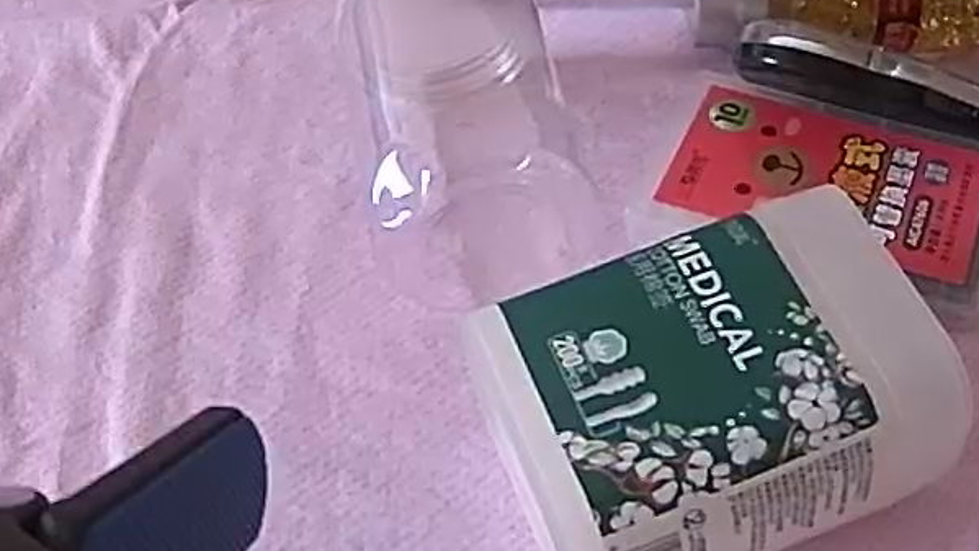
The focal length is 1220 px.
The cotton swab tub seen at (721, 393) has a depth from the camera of 21.4cm.
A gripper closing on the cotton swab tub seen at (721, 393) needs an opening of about 8.3cm.
